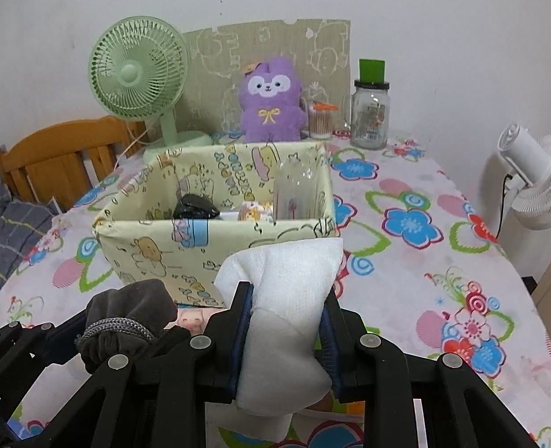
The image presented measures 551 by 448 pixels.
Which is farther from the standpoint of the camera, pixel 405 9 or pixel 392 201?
pixel 405 9

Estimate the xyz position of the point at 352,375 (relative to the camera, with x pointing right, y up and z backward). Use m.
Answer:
(0.022, -0.044, -0.068)

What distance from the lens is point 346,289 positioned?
244mm

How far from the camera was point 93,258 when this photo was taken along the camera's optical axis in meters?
0.304

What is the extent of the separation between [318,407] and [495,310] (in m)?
0.197

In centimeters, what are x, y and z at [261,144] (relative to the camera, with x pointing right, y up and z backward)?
(-1.6, 8.8, -29.4)

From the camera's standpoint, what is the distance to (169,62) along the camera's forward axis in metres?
0.402

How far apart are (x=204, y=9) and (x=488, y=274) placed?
749 millimetres

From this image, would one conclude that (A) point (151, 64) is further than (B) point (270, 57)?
No

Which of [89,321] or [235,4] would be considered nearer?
[89,321]

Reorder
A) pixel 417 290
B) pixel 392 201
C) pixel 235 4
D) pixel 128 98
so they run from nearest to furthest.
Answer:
pixel 417 290 → pixel 392 201 → pixel 128 98 → pixel 235 4

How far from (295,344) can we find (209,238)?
0.111 m

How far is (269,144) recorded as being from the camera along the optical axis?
0.292 m

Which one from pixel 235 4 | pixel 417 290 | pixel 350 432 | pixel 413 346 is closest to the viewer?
pixel 350 432

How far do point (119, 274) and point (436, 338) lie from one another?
0.935 ft

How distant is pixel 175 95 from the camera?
0.457 meters

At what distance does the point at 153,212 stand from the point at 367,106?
1.402 ft

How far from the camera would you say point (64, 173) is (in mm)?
760

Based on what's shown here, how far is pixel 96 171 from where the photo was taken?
0.753 m

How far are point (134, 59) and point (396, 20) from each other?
0.569 m

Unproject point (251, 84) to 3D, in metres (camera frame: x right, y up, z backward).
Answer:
(-0.053, 0.298, -0.530)

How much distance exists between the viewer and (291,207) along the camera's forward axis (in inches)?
8.05

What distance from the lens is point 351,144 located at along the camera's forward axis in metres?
0.543
